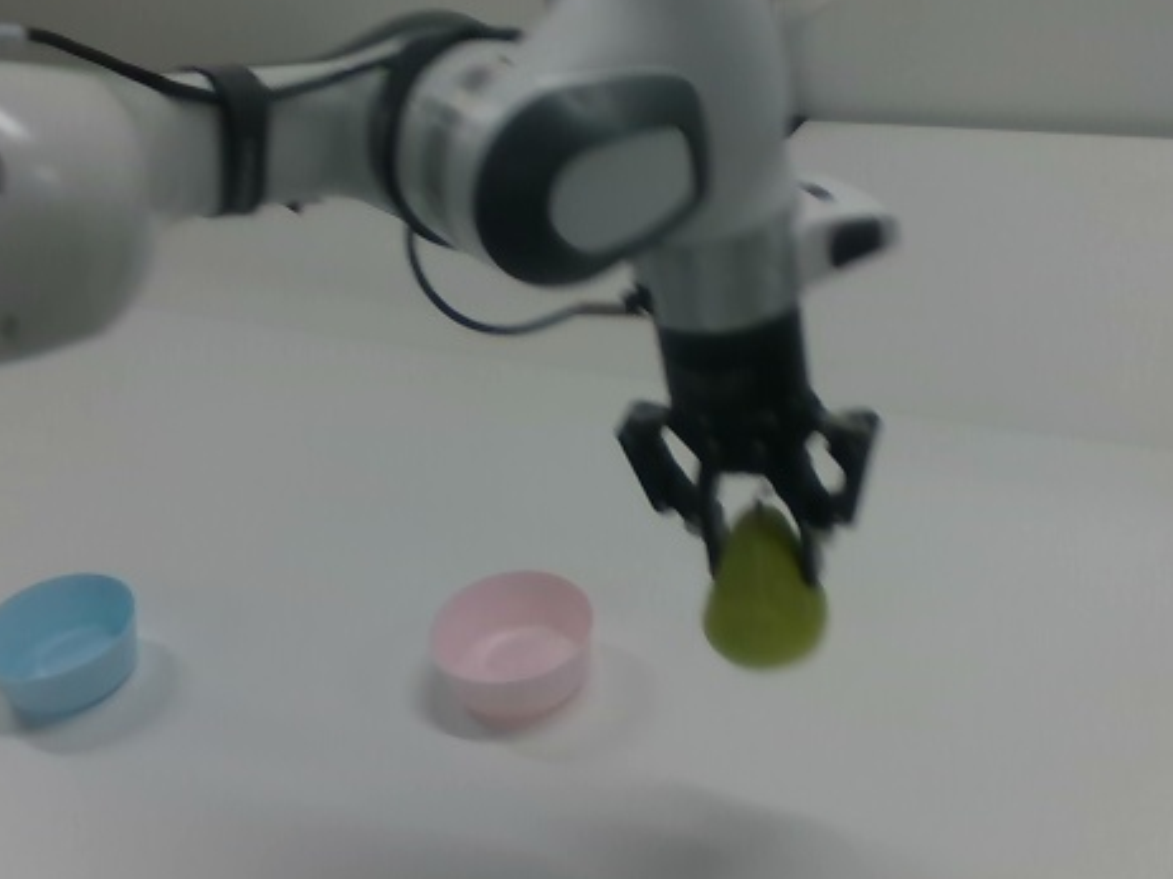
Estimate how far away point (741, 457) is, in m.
0.807
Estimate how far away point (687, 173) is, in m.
0.657
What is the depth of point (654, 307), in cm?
74.0
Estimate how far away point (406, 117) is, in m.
0.677
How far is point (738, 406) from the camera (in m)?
0.758
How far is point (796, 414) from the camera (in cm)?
77.8
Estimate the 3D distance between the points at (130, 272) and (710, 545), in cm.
39.6
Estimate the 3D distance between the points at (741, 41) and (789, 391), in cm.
18.3
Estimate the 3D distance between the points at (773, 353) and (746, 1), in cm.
17.3
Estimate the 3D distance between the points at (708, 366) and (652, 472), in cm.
10.3
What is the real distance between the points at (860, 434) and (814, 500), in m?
0.061
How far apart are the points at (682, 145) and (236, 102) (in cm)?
19.4
